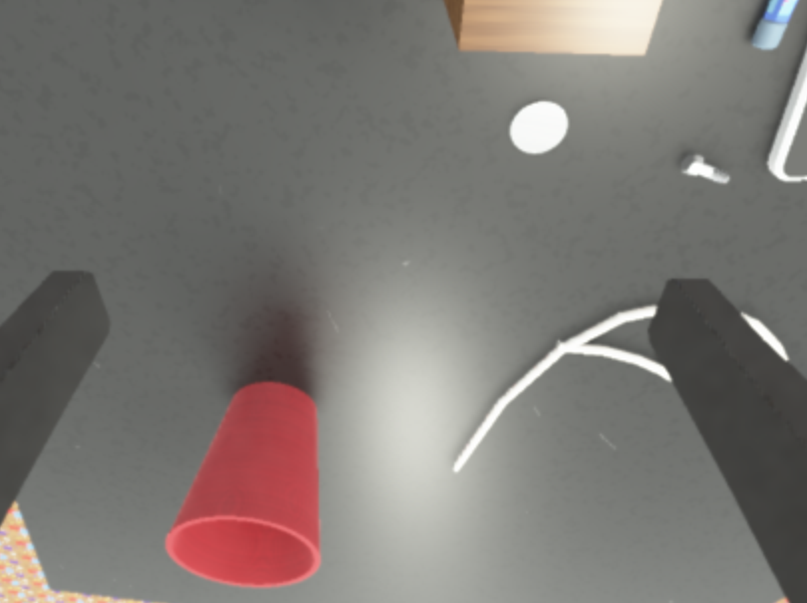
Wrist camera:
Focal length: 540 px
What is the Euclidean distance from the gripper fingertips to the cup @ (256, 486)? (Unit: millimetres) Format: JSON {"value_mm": 219}
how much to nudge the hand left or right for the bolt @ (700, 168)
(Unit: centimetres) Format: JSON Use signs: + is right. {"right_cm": 14.0}
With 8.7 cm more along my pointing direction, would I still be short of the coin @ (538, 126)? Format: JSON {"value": true}
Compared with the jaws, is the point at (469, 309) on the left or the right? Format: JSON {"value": "right"}
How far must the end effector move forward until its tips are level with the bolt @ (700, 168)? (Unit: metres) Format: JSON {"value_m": 0.135}
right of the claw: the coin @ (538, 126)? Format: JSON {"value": true}
